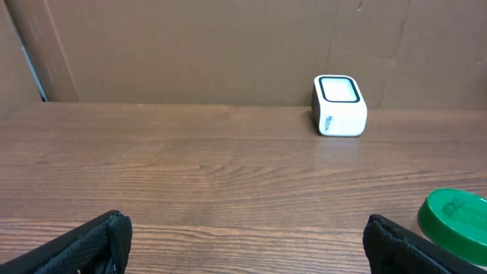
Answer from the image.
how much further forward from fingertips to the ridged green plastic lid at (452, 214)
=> 92 mm
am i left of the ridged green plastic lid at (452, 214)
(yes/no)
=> yes
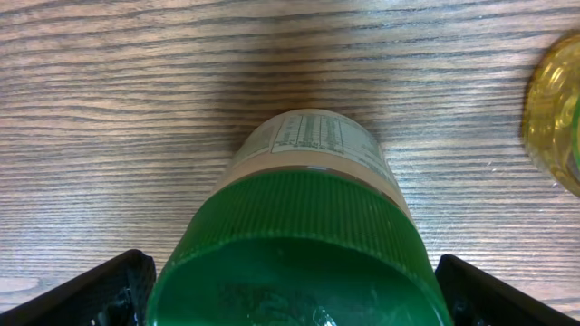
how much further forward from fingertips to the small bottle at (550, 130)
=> 29 mm
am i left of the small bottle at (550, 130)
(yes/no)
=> yes
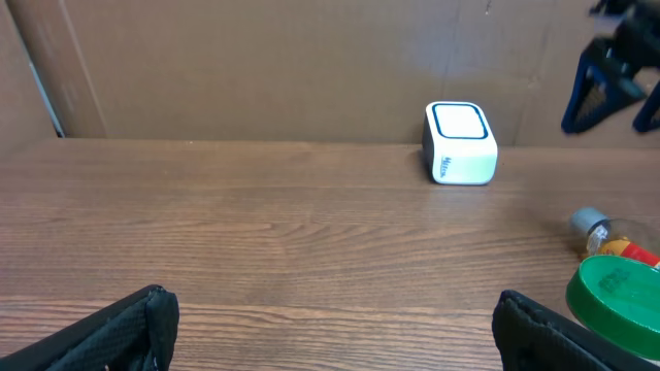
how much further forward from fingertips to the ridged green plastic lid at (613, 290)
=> 92 mm
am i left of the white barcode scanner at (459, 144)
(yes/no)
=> yes
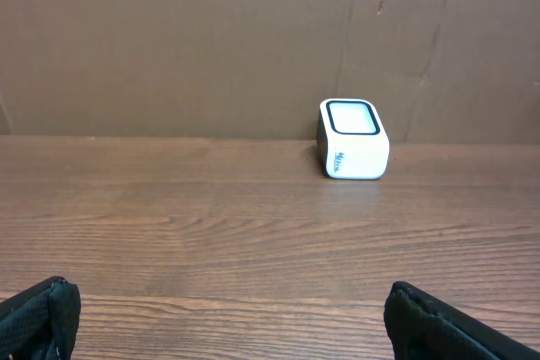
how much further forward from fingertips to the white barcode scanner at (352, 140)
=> 379 mm
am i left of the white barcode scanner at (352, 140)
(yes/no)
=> yes
